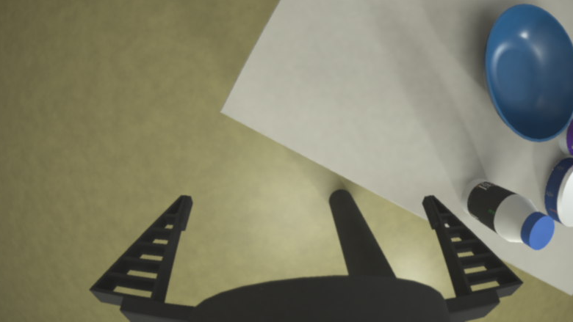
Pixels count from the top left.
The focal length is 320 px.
Say whether the arm needs to shift left or right to align with the can at pixel (x=571, y=191).
1) right 2) left
Answer:
1
What is the current distance between the fingertips and the bottle at pixel (x=507, y=214)?
1) 20.6 cm 2) 10.0 cm
Answer:
1
Does the bowl at pixel (x=531, y=73) appear on the right-hand side relative to the gripper?
1) Yes 2) No
Answer:
1
fingertips to the can at pixel (x=571, y=191), forward component along the approach axis only?
1) 9.1 cm 2) 5.0 cm
Answer:
1
